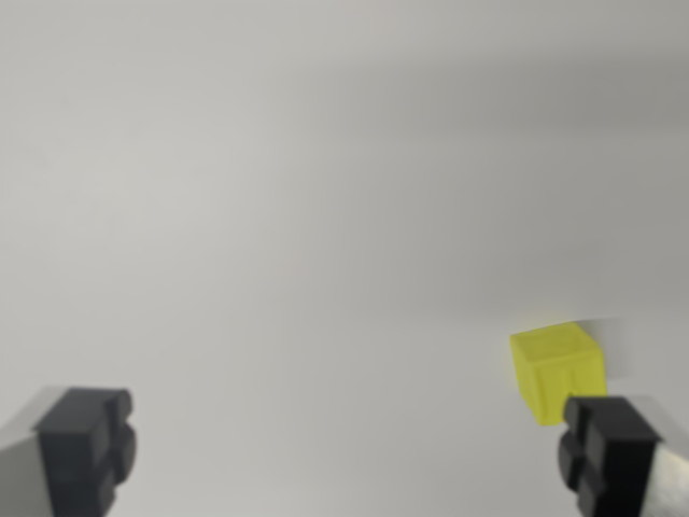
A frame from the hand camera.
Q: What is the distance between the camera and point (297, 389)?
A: 0.468 m
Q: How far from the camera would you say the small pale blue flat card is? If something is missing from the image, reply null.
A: null
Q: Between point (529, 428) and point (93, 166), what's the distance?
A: 0.417 m
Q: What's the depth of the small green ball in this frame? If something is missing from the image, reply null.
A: null
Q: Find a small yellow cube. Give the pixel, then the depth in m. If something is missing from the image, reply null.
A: (557, 369), 0.409 m
